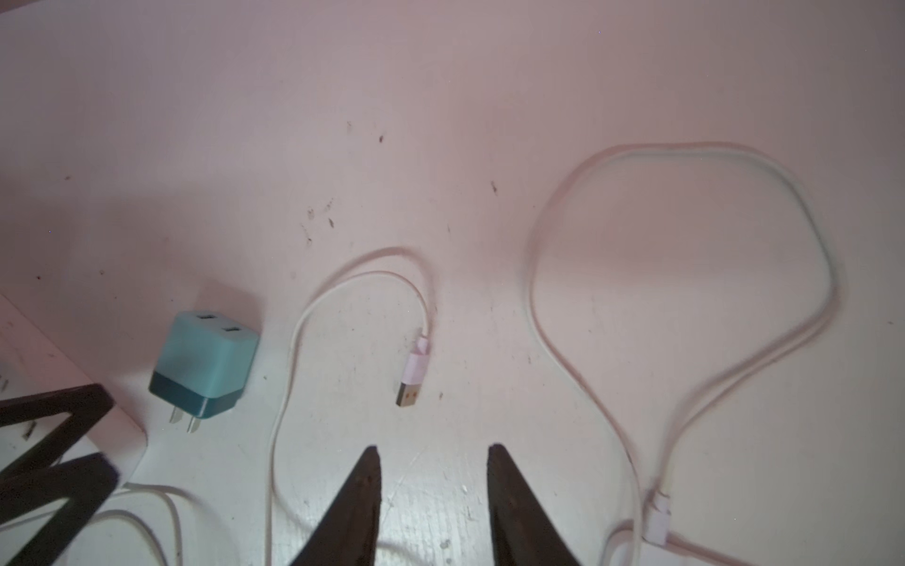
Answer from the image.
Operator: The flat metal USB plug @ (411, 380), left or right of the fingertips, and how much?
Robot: Best guess: 1.5 centimeters left.
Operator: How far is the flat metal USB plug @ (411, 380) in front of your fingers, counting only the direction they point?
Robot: It's 6.7 centimeters.
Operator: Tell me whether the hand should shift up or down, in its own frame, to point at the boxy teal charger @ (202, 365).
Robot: Go down.
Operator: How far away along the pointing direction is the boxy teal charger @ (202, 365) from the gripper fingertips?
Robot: Around 7.2 centimeters forward.
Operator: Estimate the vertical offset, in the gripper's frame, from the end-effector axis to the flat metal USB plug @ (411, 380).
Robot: Shift 3.1 centimeters down.
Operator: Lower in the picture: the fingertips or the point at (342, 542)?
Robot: The point at (342, 542) is lower in the picture.
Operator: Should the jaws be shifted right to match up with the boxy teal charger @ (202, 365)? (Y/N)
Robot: N
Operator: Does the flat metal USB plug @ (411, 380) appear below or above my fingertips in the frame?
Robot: In the frame, the flat metal USB plug @ (411, 380) is above the fingertips.
